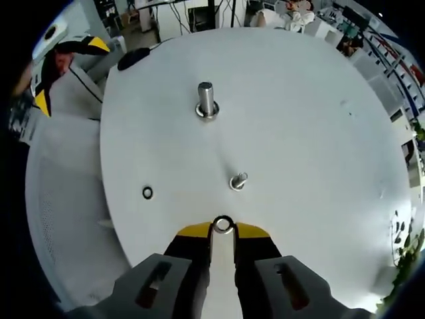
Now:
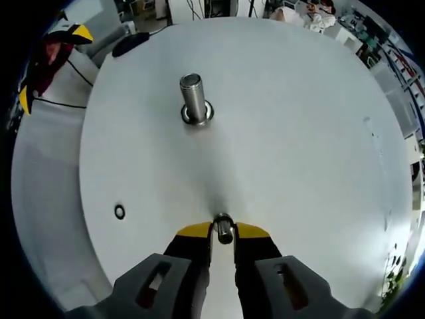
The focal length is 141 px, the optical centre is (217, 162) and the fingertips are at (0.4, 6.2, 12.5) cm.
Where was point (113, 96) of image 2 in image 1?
[128, 101]
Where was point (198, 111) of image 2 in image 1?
[208, 107]
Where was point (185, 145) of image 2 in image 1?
[198, 136]
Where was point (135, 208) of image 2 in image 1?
[162, 189]
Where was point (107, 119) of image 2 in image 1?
[126, 121]
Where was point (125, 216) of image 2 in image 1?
[153, 196]
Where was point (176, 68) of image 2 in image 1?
[181, 75]
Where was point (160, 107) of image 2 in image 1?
[174, 107]
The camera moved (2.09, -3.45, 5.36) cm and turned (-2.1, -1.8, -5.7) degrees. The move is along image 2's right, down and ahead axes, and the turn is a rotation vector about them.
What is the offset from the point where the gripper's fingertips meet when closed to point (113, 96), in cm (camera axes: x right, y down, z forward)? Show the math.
Same point in image 1: (128, 101)
Lens distortion: too large to triangulate
Estimated depth ~ 18.0 cm
Right of the camera ~ -18.6 cm
Down from the camera ~ -11.9 cm
From the fingertips = (right, down, depth) - fingertips = (-18.6, -11.9, 18.0) - (0.4, 6.2, 12.5) = (-19.0, -18.1, 5.5) cm
Between the fingers? no
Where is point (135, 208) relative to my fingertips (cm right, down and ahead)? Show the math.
Same point in image 1: (162, 189)
Lens distortion: too large to triangulate
Estimated depth ~ 13.9 cm
Right of the camera ~ -9.6 cm
Down from the camera ~ 5.3 cm
From the fingertips = (right, down, depth) - fingertips = (-9.6, 5.3, 13.9) - (0.4, 6.2, 12.5) = (-10.0, -0.9, 1.4) cm
Between the fingers? no
